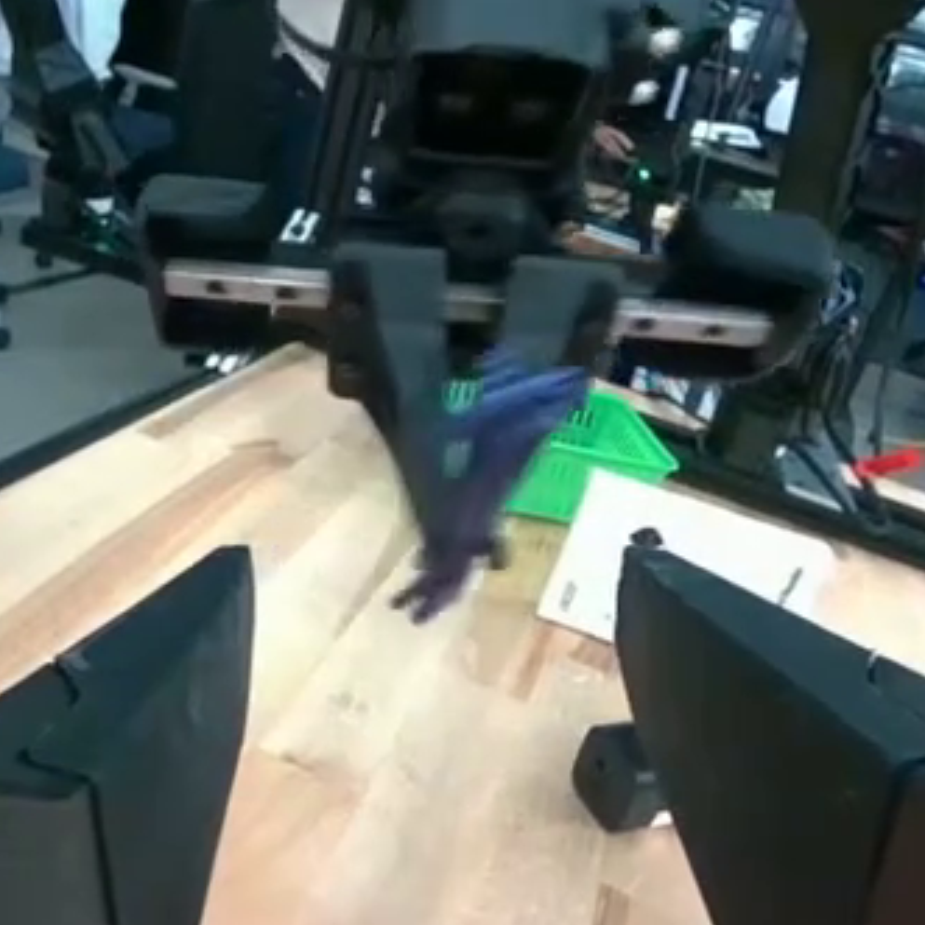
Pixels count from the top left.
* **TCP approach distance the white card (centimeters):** 28.1
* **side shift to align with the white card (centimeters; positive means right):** +17.1
